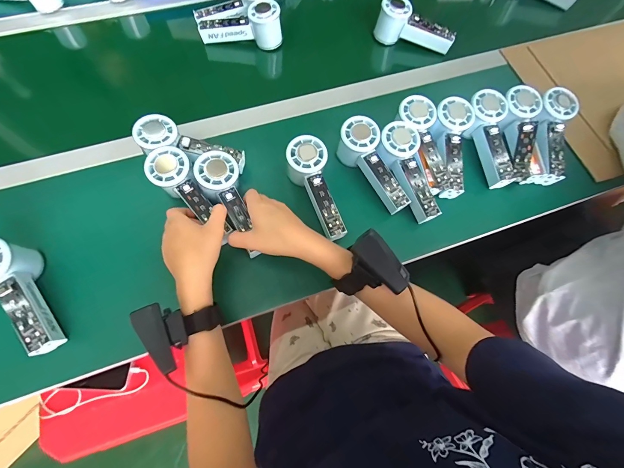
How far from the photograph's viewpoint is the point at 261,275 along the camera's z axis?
398 mm

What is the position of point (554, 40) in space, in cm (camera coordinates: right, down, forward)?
(50.2, -40.1, 59.3)

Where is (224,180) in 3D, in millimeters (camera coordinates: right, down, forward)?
(-118, -72, 381)

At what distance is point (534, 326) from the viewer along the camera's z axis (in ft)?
1.803

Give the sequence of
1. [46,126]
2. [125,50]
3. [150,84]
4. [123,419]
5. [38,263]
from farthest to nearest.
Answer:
[150,84] > [125,50] > [46,126] > [123,419] > [38,263]

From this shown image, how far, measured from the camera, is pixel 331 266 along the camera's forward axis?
0.329 meters

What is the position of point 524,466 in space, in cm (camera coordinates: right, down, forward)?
(15.1, 16.6, 20.3)

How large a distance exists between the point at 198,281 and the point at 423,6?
1.002m

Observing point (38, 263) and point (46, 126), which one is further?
point (46, 126)

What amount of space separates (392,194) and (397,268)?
0.150 metres

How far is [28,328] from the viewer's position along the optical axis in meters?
0.324

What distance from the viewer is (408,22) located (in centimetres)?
53.3

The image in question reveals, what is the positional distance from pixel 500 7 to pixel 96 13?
88.1 centimetres

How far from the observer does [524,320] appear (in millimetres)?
569

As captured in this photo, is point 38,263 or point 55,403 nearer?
point 38,263

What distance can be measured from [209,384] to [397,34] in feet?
2.169

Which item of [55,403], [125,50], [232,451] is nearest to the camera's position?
[232,451]

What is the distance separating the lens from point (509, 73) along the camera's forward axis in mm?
551

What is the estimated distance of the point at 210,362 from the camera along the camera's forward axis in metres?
0.308

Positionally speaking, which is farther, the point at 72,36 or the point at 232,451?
the point at 72,36

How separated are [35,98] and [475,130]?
1106 millimetres

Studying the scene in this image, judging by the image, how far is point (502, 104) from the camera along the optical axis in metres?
0.443

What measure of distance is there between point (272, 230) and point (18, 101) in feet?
2.894
